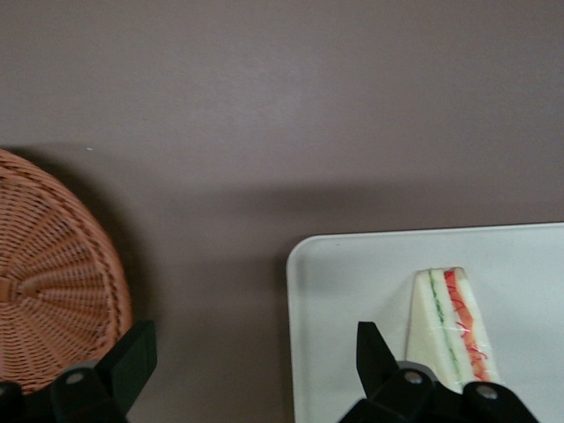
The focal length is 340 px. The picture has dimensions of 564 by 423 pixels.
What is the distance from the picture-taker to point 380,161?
32.9cm

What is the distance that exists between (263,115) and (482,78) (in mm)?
205

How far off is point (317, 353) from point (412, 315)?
0.109 metres

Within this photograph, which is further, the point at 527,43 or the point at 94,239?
the point at 527,43

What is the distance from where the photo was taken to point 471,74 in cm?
31.3

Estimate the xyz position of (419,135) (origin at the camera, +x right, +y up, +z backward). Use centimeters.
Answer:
(12.9, 7.7, -32.4)

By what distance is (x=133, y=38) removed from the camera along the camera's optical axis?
306 mm

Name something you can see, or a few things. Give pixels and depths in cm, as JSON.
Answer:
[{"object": "sandwich", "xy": [448, 328], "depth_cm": 31.3}, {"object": "cream tray", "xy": [353, 291], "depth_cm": 35.4}, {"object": "reddish-brown wicker basket", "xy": [45, 291], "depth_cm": 33.7}]

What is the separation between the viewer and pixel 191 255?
0.347 m

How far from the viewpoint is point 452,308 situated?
1.058 feet

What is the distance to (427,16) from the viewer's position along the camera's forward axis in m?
0.303

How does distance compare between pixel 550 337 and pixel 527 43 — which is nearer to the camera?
pixel 527 43

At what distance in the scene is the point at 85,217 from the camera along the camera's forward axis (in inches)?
10.94

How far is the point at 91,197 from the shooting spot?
1.095 feet

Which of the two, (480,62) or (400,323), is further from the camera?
(400,323)

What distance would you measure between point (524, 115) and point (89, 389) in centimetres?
38.8

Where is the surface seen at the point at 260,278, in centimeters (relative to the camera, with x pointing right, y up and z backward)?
(-2.5, -6.5, -35.3)

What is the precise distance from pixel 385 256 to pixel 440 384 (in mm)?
246
